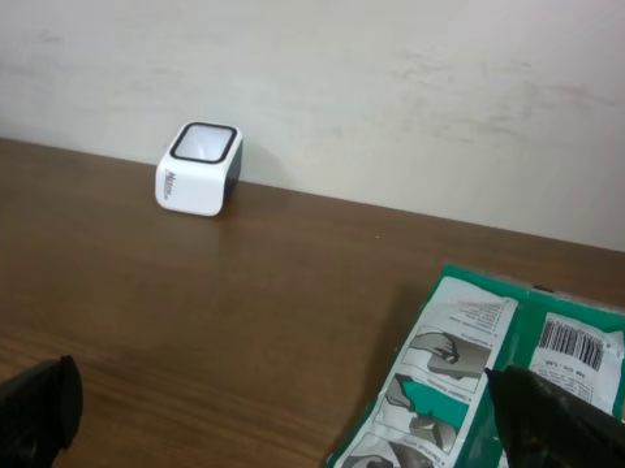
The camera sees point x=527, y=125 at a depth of 55.2 centimeters.
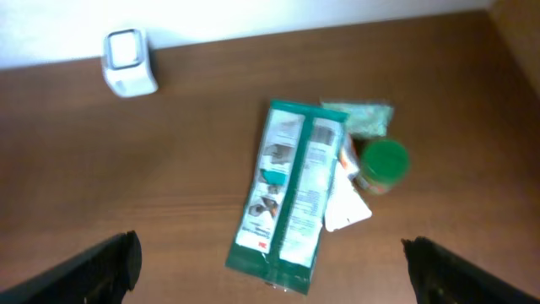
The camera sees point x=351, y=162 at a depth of 45.1 centimeters.
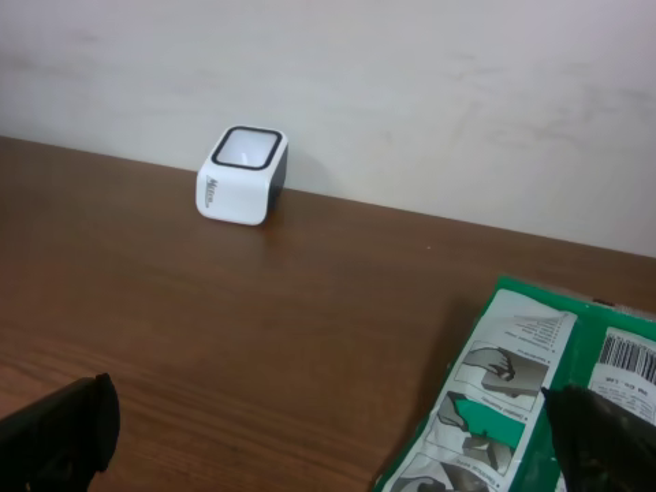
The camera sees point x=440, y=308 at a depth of 42.9 centimeters.
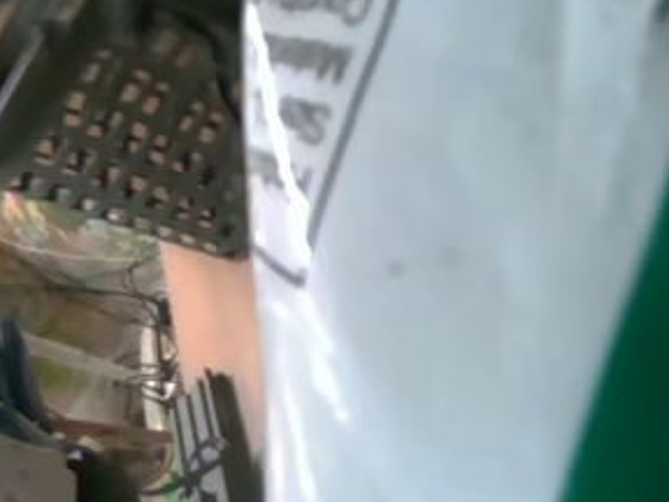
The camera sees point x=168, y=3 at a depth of 27.1 centimeters.
